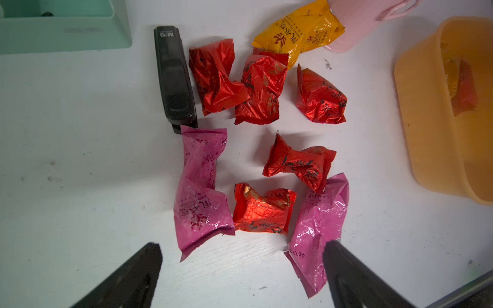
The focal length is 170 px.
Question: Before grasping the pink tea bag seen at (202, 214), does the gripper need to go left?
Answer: yes

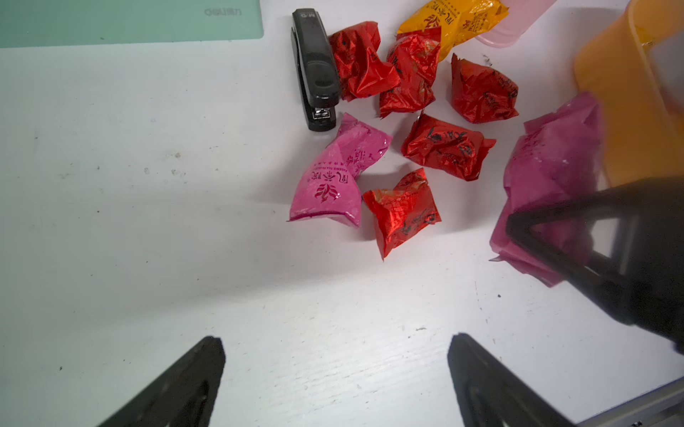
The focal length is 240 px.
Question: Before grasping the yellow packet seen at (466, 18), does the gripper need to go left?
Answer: no

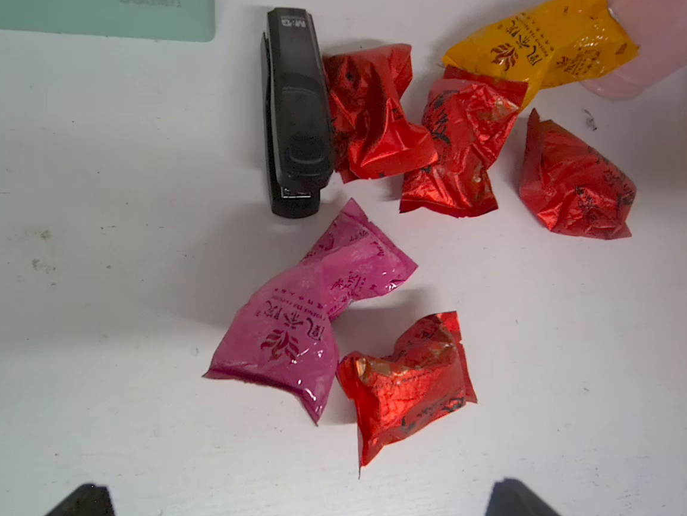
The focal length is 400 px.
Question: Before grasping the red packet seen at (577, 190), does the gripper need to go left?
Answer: no

